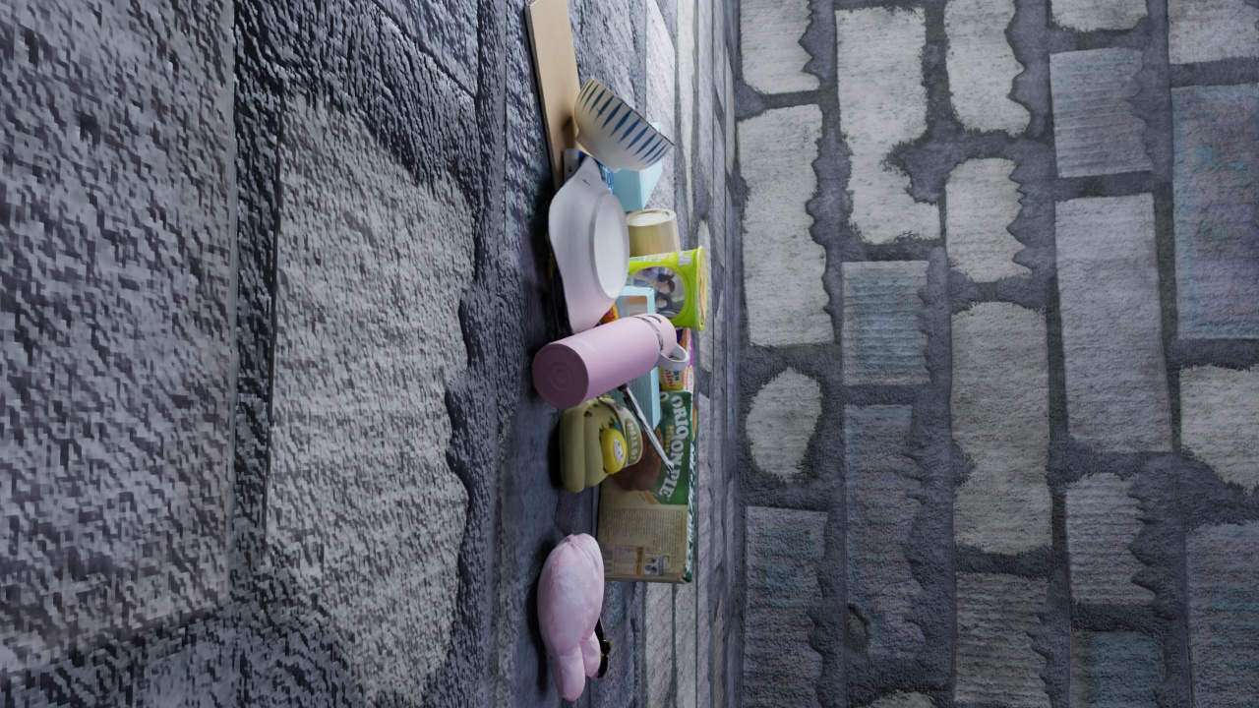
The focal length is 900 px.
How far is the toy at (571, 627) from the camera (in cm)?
89.7
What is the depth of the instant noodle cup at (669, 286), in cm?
118.8
